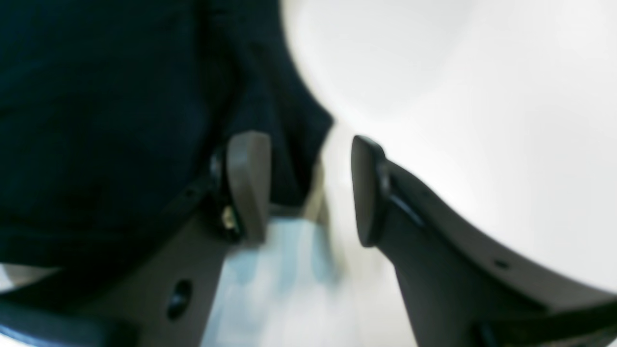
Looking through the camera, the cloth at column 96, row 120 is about 14.2 centimeters away.
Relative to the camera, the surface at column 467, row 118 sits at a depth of 15.2 centimeters.
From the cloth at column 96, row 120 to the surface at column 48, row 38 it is 5.1 centimeters.
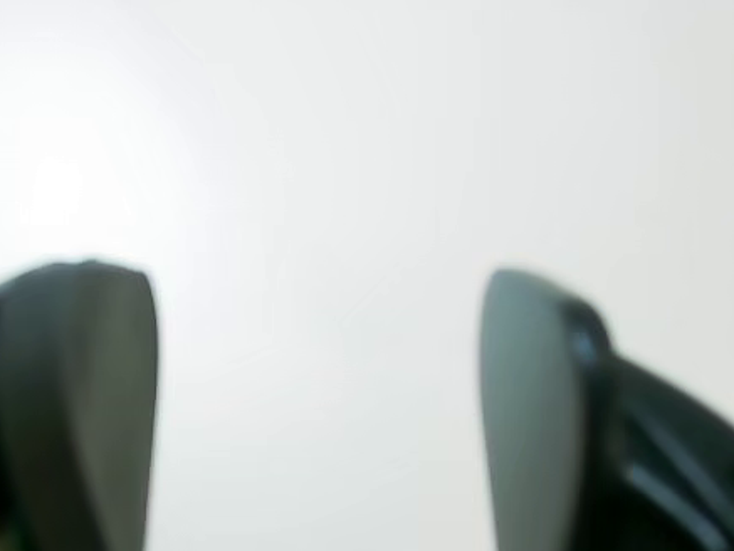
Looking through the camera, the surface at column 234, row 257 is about 27.8 centimeters away.
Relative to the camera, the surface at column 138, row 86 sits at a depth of 30.2 centimeters.
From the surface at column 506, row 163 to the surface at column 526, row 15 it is 6.9 centimeters.
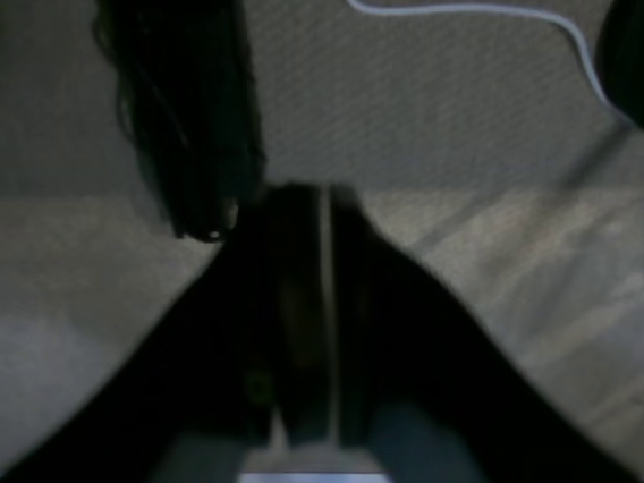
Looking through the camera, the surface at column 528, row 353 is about 89.3 centimeters away.
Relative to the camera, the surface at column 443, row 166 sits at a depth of 69.6 centimeters.
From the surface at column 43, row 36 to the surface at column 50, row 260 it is 28.4 centimeters.
